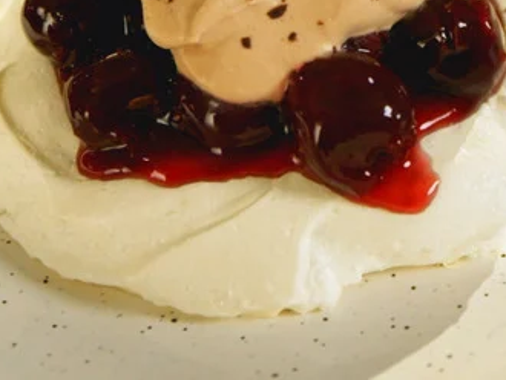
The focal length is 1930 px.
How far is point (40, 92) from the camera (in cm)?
36.3
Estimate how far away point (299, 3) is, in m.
0.35
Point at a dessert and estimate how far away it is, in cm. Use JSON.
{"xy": [266, 81], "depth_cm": 34.3}
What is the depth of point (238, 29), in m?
0.35
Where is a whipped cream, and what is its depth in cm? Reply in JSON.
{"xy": [259, 215], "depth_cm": 33.7}
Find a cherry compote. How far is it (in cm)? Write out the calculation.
Position in the image: (322, 94)
Opposite edges: (60, 75), (492, 89)
Span in the image = √((492 − 60)² + (89 − 75)²) = 432 px
Real span ≈ 7.7 cm
Depth = focal length × real span / span in the image = 1930 × 7.7 / 432 = 34.4 cm
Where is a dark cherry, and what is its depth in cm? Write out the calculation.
Position in the image: (350, 121)
Opposite edges: (328, 55), (371, 187)
Span in the image = √((371 − 328)² + (187 − 55)²) = 139 px
Real span ≈ 2.4 cm
Depth = focal length × real span / span in the image = 1930 × 2.4 / 139 = 33.3 cm
